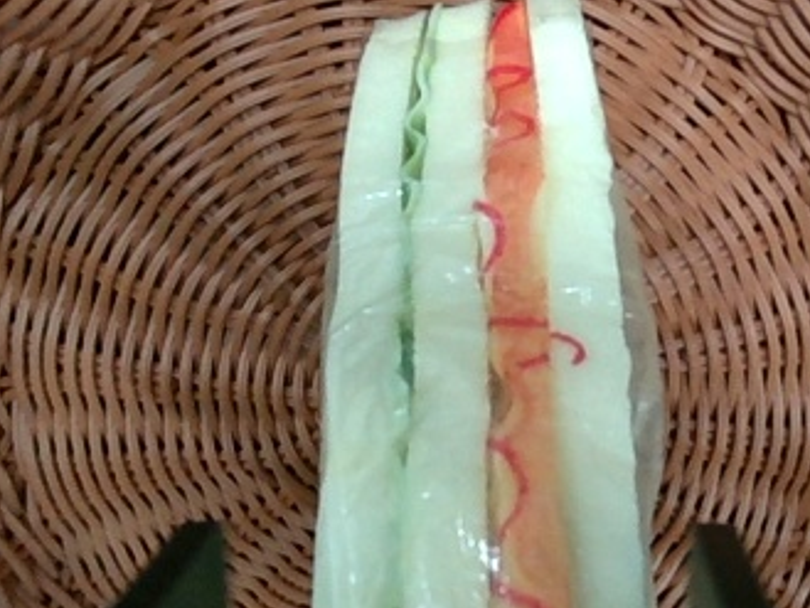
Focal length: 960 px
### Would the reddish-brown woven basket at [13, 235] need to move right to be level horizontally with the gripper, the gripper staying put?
yes

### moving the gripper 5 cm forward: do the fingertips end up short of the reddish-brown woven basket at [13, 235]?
yes

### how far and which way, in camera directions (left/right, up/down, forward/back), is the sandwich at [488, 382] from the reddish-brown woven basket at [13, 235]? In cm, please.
right by 12.1, down by 2.4 and back by 8.2

